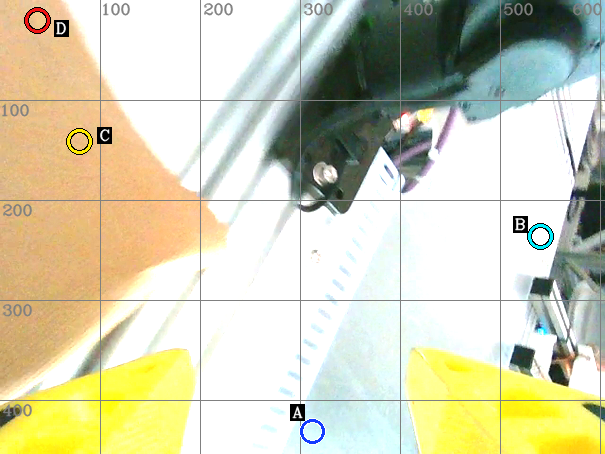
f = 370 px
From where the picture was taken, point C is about 14 centimeters away.
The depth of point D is 13 centimeters.
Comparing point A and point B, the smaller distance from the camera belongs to point A.
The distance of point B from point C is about 63 centimeters.
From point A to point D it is 26 centimeters.
